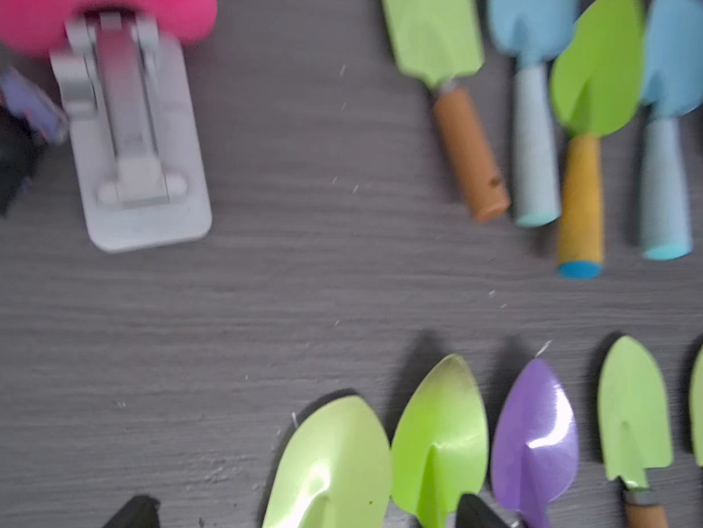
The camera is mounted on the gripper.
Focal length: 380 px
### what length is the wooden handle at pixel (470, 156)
Around 81mm long.

